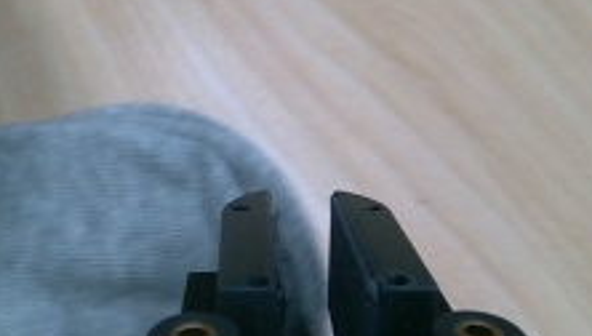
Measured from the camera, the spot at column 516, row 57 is 202 mm away.
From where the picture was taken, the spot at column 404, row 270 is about 74 mm away.
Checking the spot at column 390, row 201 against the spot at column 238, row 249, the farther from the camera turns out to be the spot at column 390, row 201.
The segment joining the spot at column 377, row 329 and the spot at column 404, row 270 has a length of 9 mm.
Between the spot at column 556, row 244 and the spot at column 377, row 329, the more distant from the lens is the spot at column 556, row 244.
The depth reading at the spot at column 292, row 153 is 155 mm.
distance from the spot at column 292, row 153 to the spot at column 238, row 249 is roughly 79 mm
